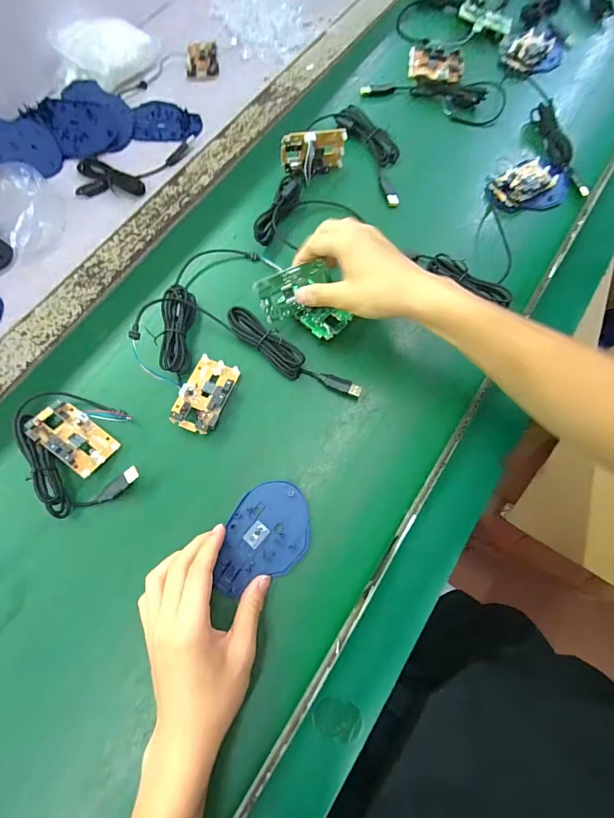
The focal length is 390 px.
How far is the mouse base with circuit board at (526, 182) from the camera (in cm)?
50.5
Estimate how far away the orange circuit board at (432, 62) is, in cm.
57.1
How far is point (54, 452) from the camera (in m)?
0.362
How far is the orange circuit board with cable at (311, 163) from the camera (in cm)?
47.7
